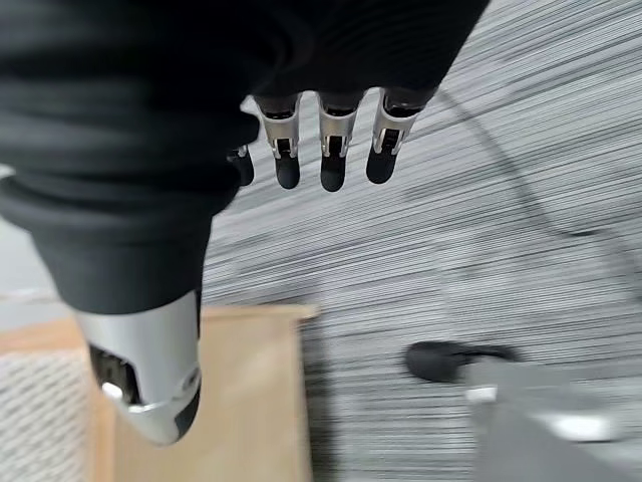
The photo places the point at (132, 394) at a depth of 0.071 metres.
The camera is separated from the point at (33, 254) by 0.794 metres.
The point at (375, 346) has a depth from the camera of 0.602 metres.
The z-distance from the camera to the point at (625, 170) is 0.498 metres.
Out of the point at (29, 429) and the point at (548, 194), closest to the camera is the point at (29, 429).
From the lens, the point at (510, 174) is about 0.566 metres away.
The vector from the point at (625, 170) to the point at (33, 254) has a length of 1.229 metres.
